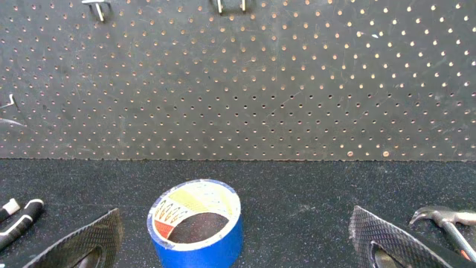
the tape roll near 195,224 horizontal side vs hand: left
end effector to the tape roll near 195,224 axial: 13.1 cm
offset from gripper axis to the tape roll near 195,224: 5.2 cm left, 15.5 cm down
